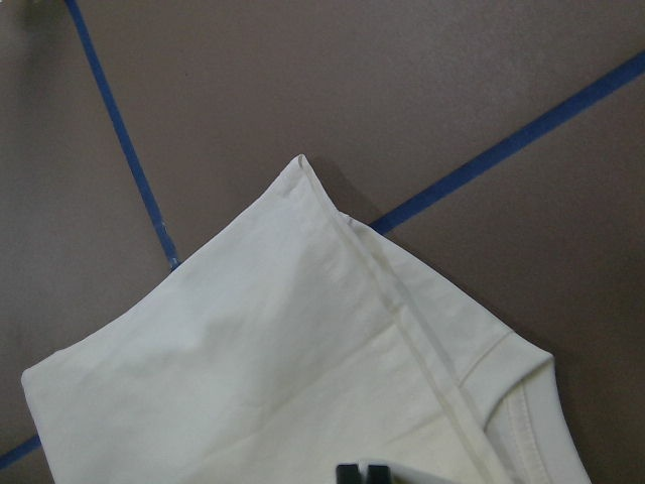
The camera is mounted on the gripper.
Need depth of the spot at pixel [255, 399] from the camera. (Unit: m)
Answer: 0.297 meters
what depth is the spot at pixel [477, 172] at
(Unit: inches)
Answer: 10.3 inches
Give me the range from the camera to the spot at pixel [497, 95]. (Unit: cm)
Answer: 26.1 centimeters
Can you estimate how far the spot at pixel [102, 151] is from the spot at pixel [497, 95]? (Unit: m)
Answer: 0.307 meters
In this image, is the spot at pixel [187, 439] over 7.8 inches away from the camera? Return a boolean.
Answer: true
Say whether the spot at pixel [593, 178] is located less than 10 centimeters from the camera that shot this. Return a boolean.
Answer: false
